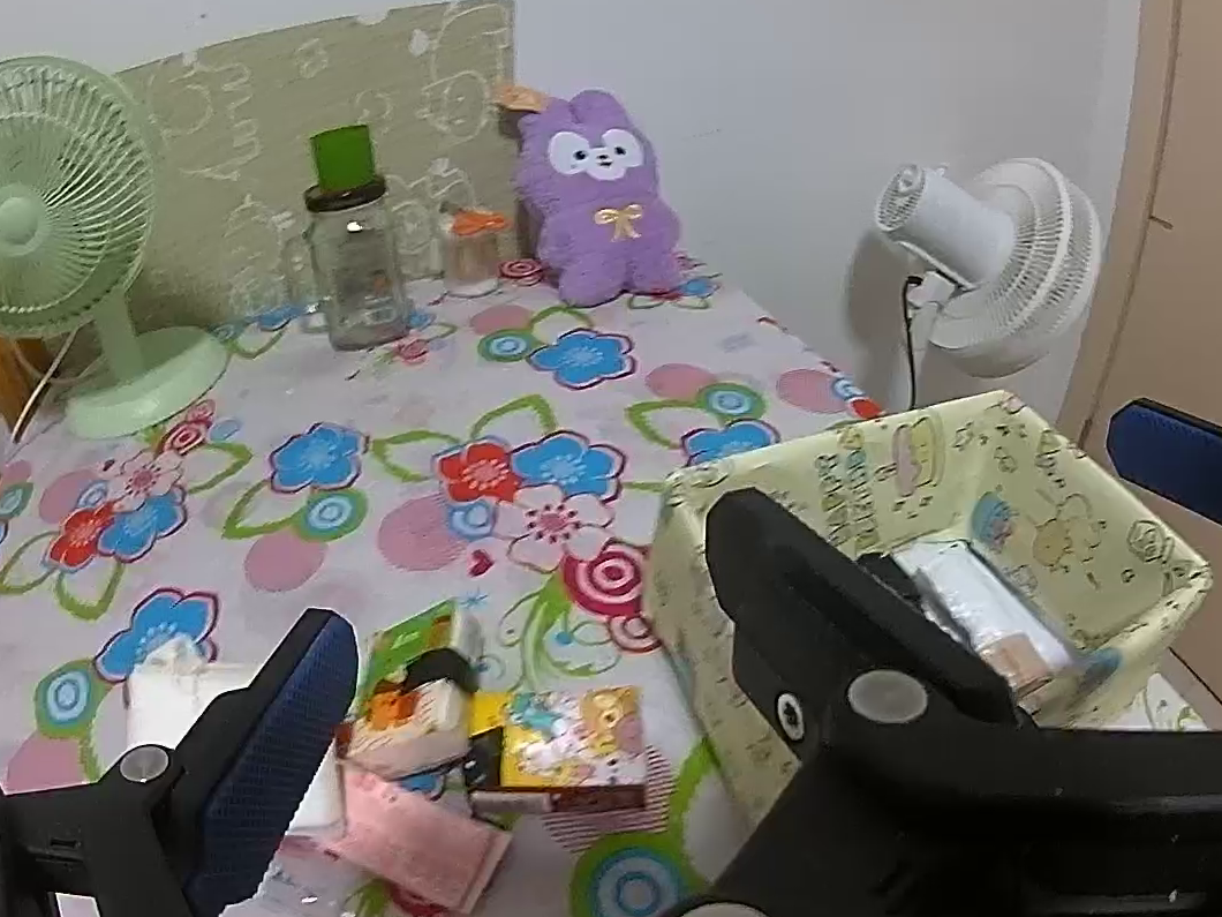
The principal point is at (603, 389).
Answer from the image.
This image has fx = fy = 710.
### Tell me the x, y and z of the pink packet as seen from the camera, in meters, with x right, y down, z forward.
(-0.074, 0.166, 0.234)

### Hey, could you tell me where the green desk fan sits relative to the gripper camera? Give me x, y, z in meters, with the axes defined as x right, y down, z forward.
(-0.394, -0.151, 0.336)

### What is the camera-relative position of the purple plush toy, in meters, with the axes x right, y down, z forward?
(-0.028, -0.234, 0.621)

